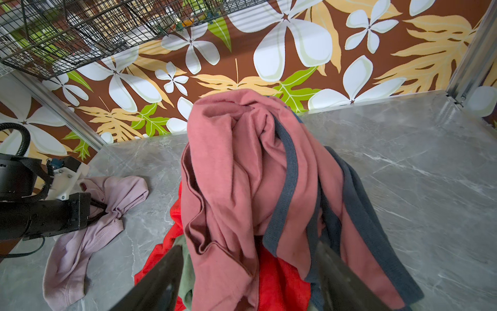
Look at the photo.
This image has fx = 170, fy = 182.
What forward distance along the tool axis separates the fingertips from the red cloth located at x=283, y=290, in metres? Number only.

0.047

Where does the red cloth located at x=283, y=290 sit, left or right, with respect to the gripper?

right

In the wrist camera, up or down from the end effector centerline, how far is the red cloth located at x=283, y=290, in metres? Number only. Positive means up.

-0.126

